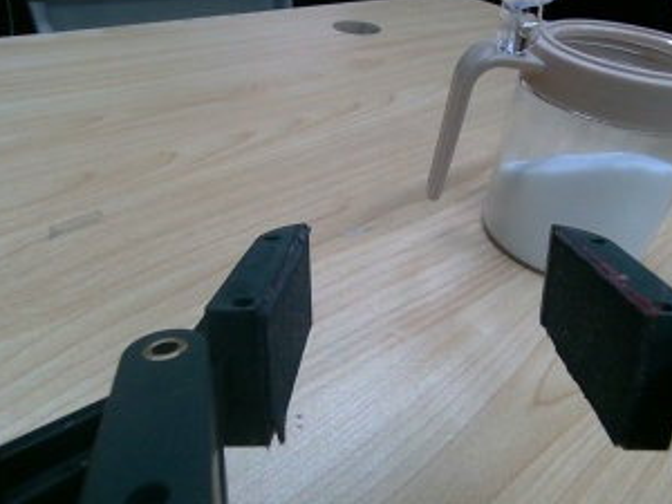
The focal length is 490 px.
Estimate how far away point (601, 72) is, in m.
0.16
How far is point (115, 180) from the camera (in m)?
0.24
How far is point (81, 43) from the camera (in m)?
0.38
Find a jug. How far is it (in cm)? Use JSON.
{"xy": [626, 90], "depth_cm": 16.3}
